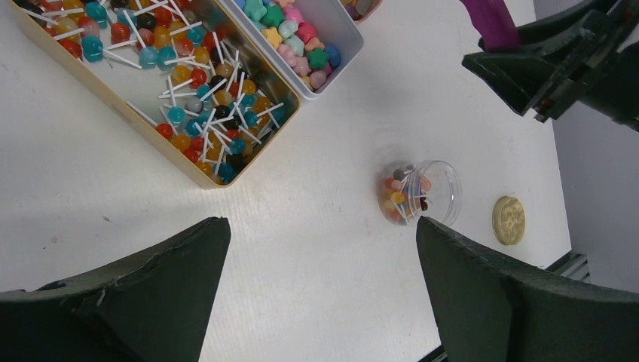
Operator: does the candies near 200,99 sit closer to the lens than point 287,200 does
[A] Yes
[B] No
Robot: [A]
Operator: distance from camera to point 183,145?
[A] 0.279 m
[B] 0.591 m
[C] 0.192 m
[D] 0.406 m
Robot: [A]
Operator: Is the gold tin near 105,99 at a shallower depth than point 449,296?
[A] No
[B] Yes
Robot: [A]
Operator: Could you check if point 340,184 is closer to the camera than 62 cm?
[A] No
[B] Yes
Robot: [B]
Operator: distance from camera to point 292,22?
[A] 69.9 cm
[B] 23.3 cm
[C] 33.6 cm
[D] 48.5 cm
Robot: [C]
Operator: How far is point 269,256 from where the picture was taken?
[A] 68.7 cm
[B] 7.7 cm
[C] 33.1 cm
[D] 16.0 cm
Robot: [C]
